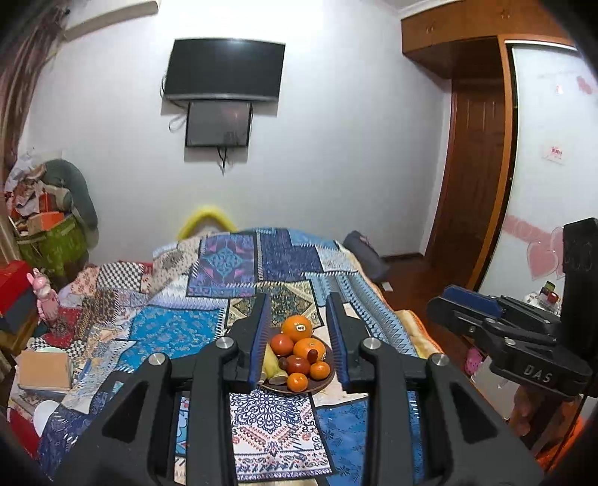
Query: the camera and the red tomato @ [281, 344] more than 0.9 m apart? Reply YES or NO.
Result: NO.
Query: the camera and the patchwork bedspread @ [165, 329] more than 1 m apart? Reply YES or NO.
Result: NO.
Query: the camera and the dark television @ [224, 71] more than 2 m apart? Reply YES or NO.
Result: NO.
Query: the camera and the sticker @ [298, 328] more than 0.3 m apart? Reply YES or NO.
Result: YES.
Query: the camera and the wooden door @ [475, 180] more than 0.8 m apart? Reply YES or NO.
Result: YES.
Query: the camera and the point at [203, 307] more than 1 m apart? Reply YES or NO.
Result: NO.
